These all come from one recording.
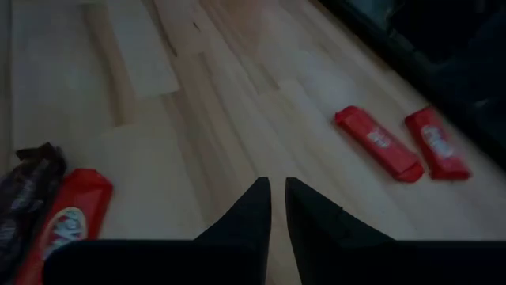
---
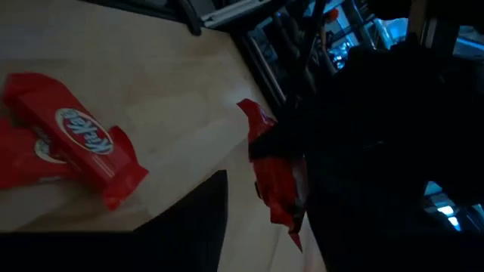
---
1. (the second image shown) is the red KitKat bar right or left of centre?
left
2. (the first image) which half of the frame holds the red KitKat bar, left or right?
right
